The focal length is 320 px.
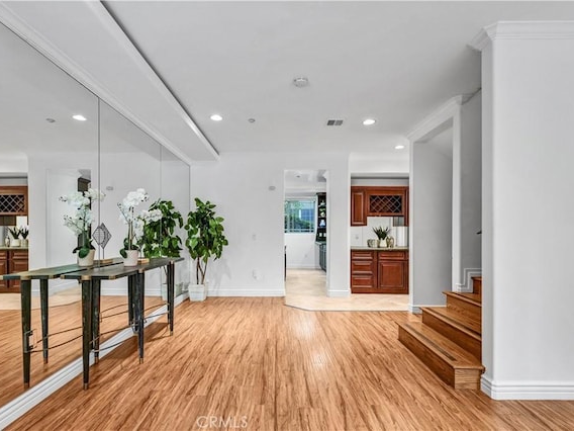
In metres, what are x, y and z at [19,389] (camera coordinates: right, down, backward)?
(-1.85, 1.20, -2.15)

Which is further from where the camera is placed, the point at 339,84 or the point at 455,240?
the point at 455,240

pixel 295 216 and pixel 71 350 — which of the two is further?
pixel 295 216

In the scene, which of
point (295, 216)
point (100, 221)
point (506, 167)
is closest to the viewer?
point (506, 167)

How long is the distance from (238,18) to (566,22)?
2.37 metres

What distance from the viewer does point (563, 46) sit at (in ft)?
8.02

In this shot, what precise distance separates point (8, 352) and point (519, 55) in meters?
4.28

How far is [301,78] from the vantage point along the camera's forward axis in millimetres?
3074

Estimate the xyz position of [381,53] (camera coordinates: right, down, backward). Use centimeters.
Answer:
(78, -135, -268)

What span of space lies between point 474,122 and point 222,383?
12.3 ft

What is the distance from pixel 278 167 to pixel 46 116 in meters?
3.99

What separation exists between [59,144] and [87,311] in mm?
1423

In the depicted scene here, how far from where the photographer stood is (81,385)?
256 centimetres

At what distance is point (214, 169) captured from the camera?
6067 millimetres

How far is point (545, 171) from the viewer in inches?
95.8

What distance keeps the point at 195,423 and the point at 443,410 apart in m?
1.73

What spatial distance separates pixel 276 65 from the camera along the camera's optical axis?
2.82 m

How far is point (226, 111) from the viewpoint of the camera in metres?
3.94

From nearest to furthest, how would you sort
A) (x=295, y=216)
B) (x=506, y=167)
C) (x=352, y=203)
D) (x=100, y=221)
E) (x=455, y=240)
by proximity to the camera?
(x=506, y=167) → (x=100, y=221) → (x=455, y=240) → (x=352, y=203) → (x=295, y=216)

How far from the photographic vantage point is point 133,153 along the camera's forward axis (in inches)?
153

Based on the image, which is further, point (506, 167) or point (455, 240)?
point (455, 240)

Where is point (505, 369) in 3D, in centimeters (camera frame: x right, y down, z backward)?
(164, 115, -244)

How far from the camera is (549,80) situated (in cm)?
245
